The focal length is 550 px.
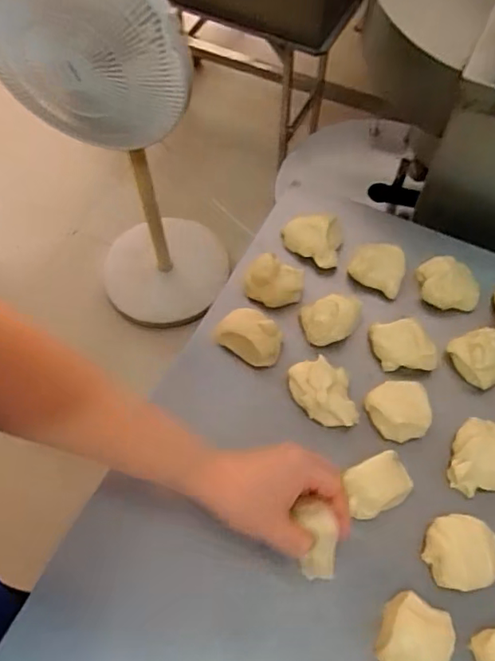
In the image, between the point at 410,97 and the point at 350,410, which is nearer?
the point at 350,410

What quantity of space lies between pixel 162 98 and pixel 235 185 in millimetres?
747

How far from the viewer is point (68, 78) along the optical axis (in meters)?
0.89

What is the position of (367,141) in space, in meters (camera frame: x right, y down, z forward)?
(0.246, -0.383, 1.122)

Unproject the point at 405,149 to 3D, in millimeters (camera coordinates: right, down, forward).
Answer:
(316, -360, 1099)

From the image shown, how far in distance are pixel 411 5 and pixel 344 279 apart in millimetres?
797

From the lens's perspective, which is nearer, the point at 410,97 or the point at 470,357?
the point at 470,357

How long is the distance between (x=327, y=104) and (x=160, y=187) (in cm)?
61.1

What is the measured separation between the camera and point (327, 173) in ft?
3.63

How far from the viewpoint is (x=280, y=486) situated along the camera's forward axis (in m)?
0.44

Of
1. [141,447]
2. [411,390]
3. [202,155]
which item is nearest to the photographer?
[141,447]

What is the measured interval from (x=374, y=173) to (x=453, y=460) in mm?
722

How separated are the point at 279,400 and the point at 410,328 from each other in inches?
6.21

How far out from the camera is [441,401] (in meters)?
0.59

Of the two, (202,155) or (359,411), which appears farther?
(202,155)

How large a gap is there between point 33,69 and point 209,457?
2.544 feet

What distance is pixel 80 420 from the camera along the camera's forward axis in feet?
1.28

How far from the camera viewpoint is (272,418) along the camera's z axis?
60.1cm

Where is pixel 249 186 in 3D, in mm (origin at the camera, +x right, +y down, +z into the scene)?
(6, -416, 1598)

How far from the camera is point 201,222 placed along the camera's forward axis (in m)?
1.64

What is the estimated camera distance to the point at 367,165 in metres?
1.10

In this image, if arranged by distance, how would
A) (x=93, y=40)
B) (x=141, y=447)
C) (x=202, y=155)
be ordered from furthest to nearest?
(x=202, y=155) → (x=93, y=40) → (x=141, y=447)

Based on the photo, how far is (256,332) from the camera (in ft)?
1.91
